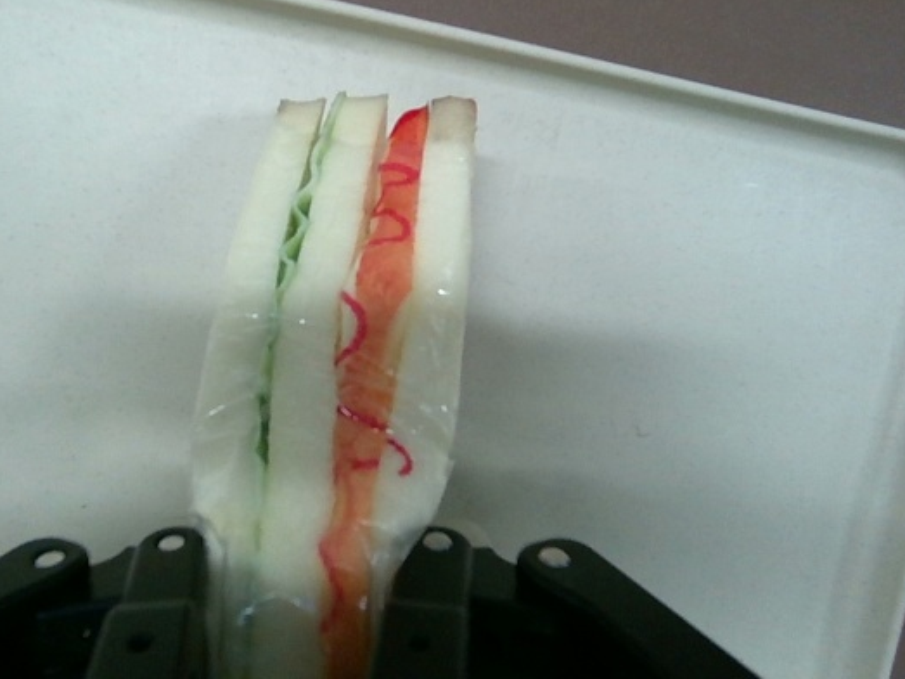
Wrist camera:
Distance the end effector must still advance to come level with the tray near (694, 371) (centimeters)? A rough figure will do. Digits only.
5
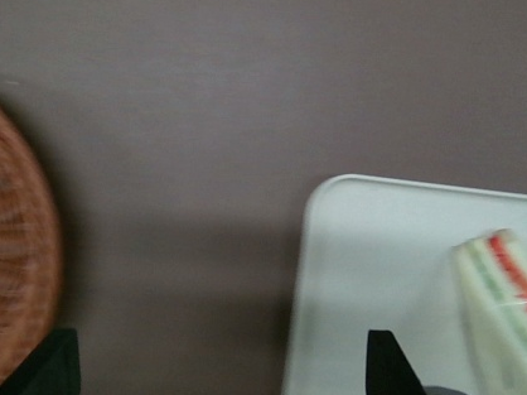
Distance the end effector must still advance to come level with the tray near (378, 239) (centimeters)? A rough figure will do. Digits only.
23
